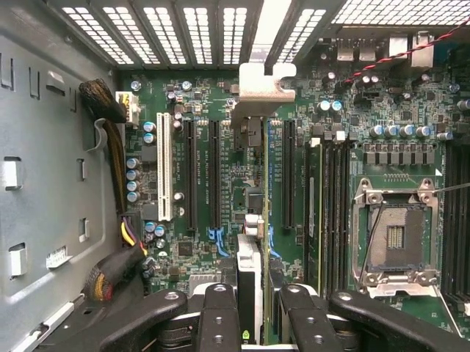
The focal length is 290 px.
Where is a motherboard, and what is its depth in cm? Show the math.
Pixel: (361, 149)
Opposite edges: (128, 199), (463, 199)
Span in pixels = 463 - 128 = 335 px
True span ≈ 28.4 cm
Depth = focal length · true span / span in pixels = 290 · 28.4 / 335 = 24.6 cm
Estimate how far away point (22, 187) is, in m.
0.13
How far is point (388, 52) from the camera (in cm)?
21.7
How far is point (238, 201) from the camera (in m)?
0.24
